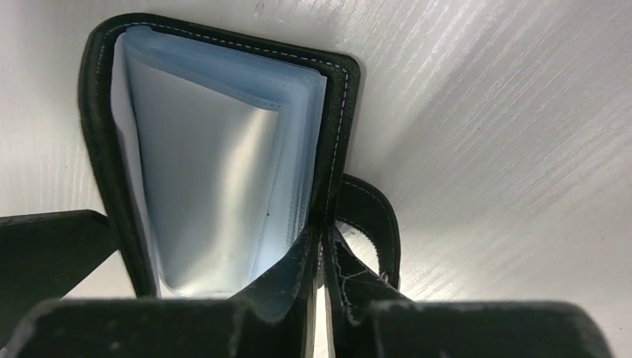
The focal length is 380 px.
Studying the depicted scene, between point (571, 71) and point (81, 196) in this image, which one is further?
point (81, 196)

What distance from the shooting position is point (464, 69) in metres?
0.103

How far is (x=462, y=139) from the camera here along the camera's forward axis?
0.114 m

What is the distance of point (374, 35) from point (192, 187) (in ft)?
0.270

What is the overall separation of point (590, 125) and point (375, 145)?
0.059m

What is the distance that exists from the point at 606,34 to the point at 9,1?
0.191 metres

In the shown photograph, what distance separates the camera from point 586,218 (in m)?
0.113

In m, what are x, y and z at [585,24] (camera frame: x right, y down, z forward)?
(0.064, -0.036, 0.088)

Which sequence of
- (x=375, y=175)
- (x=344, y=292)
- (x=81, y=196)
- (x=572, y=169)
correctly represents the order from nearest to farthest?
(x=344, y=292)
(x=572, y=169)
(x=375, y=175)
(x=81, y=196)

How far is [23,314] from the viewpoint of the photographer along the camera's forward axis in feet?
0.373

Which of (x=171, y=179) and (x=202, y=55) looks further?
(x=171, y=179)

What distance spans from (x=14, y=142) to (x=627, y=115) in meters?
0.248

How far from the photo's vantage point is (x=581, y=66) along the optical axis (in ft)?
0.305

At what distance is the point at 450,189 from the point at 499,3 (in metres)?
0.056

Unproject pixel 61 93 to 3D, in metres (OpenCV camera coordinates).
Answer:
(-0.106, -0.036, 0.160)

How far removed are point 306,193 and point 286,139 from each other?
2.2cm

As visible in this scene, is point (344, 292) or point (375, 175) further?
point (375, 175)

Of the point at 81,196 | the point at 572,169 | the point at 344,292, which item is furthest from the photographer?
the point at 81,196

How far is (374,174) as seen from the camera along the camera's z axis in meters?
0.130

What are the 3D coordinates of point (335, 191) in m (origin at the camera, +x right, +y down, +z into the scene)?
(0.007, 0.005, 0.133)

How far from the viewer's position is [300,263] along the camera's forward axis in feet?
0.330

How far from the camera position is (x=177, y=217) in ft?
0.489

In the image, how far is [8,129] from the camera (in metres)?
0.185
